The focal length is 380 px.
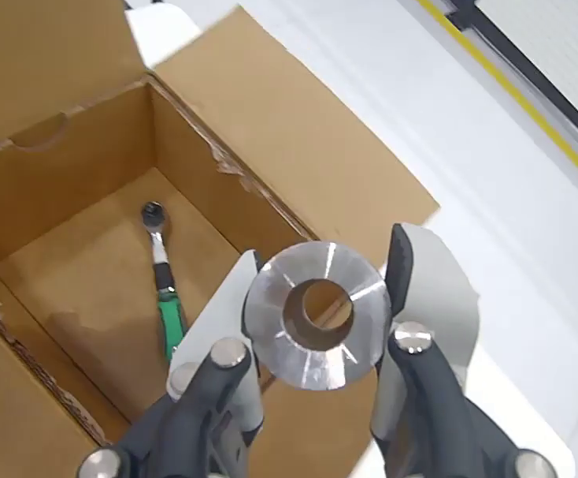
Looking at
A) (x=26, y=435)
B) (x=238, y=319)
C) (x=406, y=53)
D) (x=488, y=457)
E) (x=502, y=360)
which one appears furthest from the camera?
(x=406, y=53)

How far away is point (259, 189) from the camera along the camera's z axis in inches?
14.55

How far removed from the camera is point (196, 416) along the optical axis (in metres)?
0.08

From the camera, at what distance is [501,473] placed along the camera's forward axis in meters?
0.07

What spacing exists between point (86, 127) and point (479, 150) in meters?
1.71

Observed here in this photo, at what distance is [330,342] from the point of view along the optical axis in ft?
0.34

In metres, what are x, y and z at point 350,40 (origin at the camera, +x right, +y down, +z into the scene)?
(0.284, -0.924, 1.735)

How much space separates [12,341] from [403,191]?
0.34 metres

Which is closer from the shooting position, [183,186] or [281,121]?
[281,121]

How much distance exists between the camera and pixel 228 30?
1.301 feet

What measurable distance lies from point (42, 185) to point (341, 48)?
62.91 inches

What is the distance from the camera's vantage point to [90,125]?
0.38 metres

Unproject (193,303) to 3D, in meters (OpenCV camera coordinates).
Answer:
(-0.111, 0.077, 0.459)

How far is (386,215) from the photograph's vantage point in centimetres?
35.7

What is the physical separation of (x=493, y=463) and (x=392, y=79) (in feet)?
6.14

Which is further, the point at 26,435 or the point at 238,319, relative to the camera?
the point at 26,435

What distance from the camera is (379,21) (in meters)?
1.85
